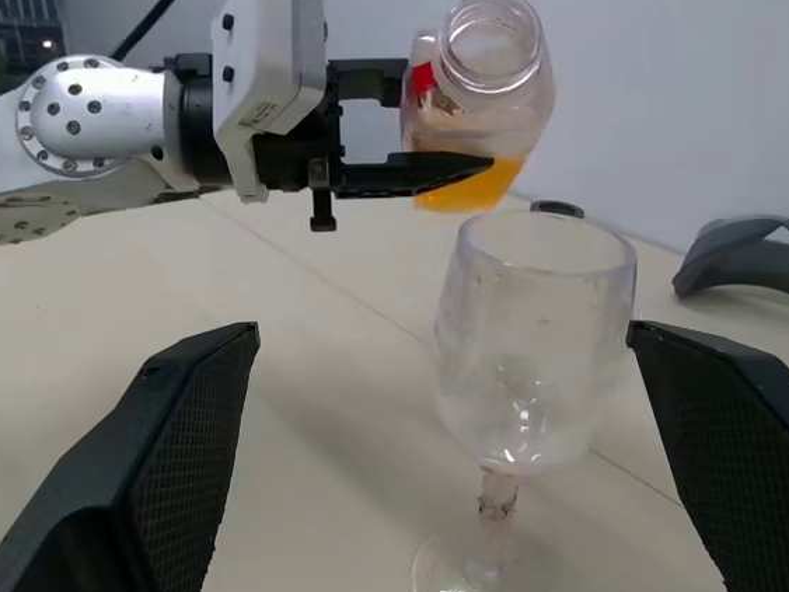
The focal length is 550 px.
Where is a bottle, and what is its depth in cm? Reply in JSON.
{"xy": [477, 97], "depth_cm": 21.6}
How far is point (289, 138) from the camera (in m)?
0.232
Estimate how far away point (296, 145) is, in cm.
23.3
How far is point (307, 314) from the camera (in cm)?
46.7
